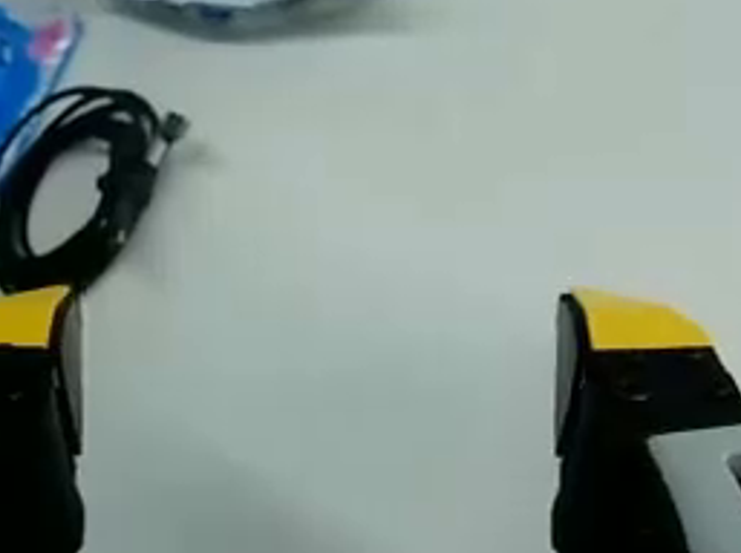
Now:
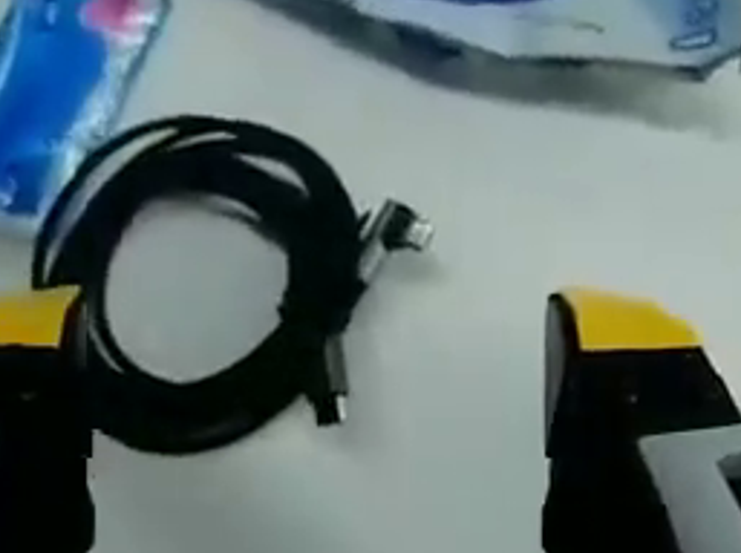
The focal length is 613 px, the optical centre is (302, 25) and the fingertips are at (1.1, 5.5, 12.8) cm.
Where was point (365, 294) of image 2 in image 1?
[159, 177]
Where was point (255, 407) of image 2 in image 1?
[86, 261]
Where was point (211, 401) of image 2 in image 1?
[64, 262]
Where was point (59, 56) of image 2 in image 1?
[12, 81]
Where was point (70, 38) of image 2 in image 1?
[20, 69]
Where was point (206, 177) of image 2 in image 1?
[85, 128]
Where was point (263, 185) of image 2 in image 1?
[111, 124]
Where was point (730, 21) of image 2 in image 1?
out of view
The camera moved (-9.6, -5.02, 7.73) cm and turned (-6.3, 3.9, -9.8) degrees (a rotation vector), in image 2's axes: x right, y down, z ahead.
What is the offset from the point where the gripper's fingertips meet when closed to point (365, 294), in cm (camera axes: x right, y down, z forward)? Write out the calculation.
Match in image 1: (159, 177)
Lens distortion: large, but it mostly cancels out here
Without the rotation = (159, 177) rotated by (6.3, -3.9, 9.8) degrees = (99, 80)
Disparity in x = 99 − 365 = -266 px
Pixels from centre = 99 − 302 = -203 px
Depth = (focal length × move right − pixels from centre × move ahead) / disparity = (613 × (-9.6) − (-203) × 7.73) / (-266) = (-5884.8 − (-1569.19)) / (-266) = -4315.61 / (-266) = 16.2 cm
Right of the camera ≈ 1.8 cm
Down from the camera ≈ 7.7 cm
From the fingertips = (right, down, depth) − fingertips = (1.8, 7.7, 16.2) − (1.1, 5.5, 12.8) = (0.7, 2.2, 3.4) cm
Between the fingers? no
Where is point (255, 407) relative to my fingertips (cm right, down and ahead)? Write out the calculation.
Match in image 1: (86, 261)
Lens distortion: too large to triangulate
Depth by eye ≈ 13.9 cm
Right of the camera ≈ -1.3 cm
Down from the camera ≈ 10.2 cm
From the fingertips = (right, down, depth) − fingertips = (-1.3, 10.2, 13.9) − (1.1, 5.5, 12.8) = (-2.4, 4.7, 1.1) cm
Between the fingers? no
